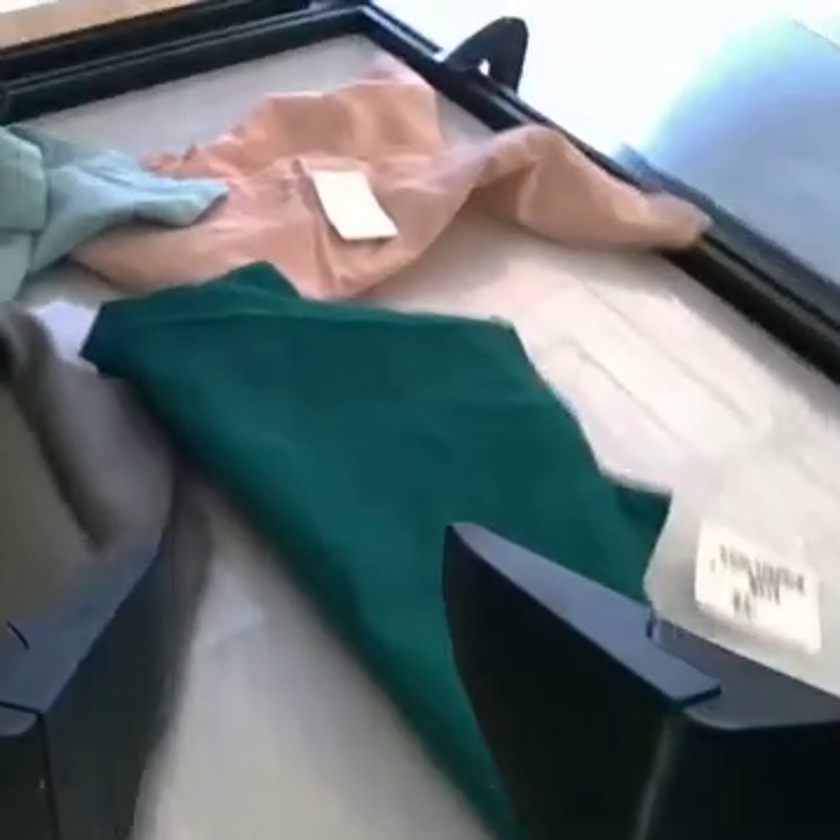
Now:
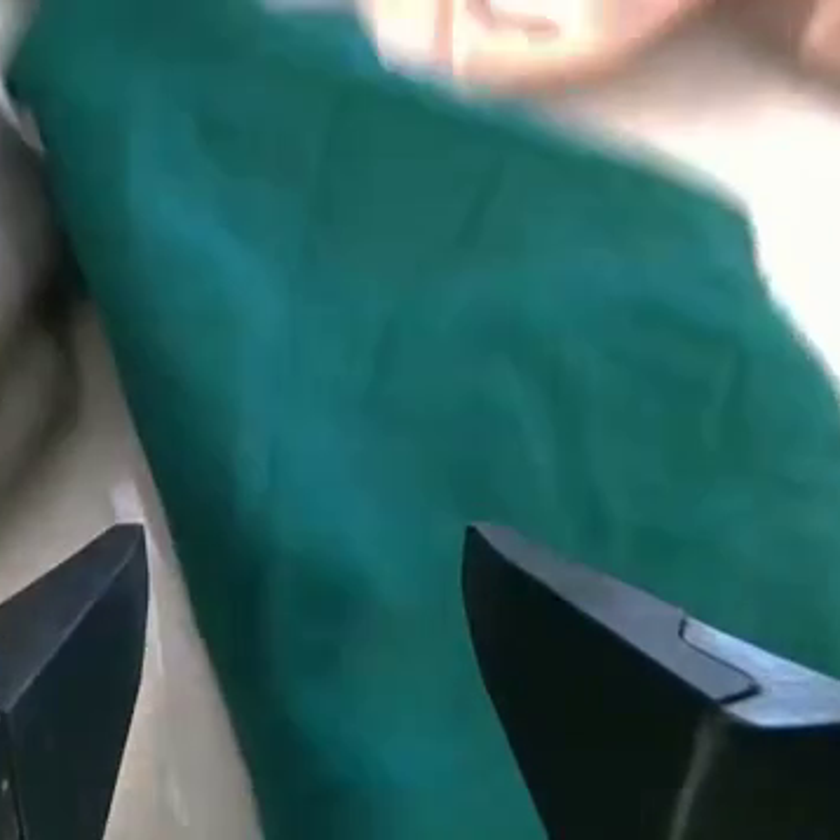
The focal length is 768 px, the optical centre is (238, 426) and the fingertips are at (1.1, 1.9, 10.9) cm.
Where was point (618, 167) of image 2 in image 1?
[437, 324]
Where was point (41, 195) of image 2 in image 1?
[161, 428]
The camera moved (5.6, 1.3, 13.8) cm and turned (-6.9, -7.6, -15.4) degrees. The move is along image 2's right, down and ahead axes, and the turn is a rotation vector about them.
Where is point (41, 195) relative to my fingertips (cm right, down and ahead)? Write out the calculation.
Match in image 1: (161, 428)
Lens distortion: small
With the camera's turn undone = (161, 428) rotated by (6.9, 7.6, 15.4) degrees = (277, 329)
Parallax in x = 277 - 41 = 236 px
Pixels from centre = 277 - 238 = 39 px
Depth = (focal length * move right - pixels from centre * move ahead) / parallax = (768 * 5.6 - 39 * 13.8) / 236 = (4300.8 - 538.2) / 236 = 3762.6 / 236 = 15.9 cm
Right of the camera = (x - centre x) * depth / focal length = (41 - 238) * 15.9 / 768 = -4.1 cm
Down from the camera = (y - centre y) * depth / focal length = (195 - 426) * 15.9 / 768 = -4.8 cm
From the fingertips = (right, down, depth) - fingertips = (-4.1, -4.8, 15.9) - (1.1, 1.9, 10.9) = (-5.2, -6.7, 5.0) cm
Between the fingers? no
